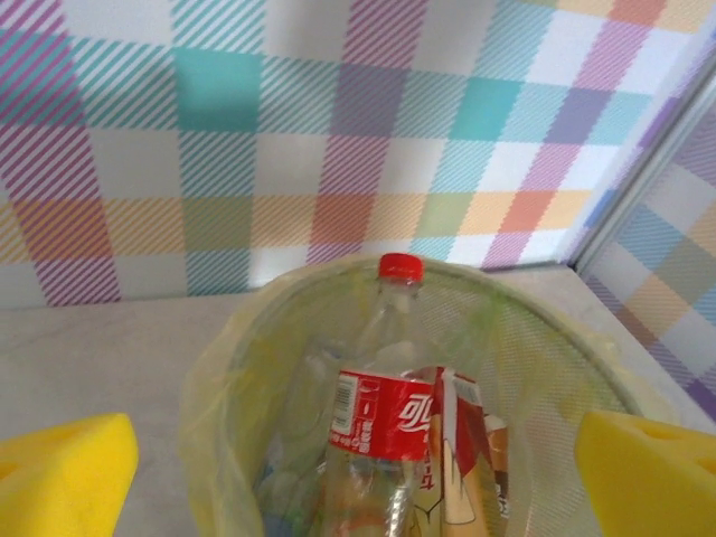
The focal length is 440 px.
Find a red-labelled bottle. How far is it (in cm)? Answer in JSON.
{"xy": [376, 452], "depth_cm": 25.5}
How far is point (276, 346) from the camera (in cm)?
29.4
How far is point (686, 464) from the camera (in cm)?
6.6
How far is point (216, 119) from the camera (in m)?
0.485
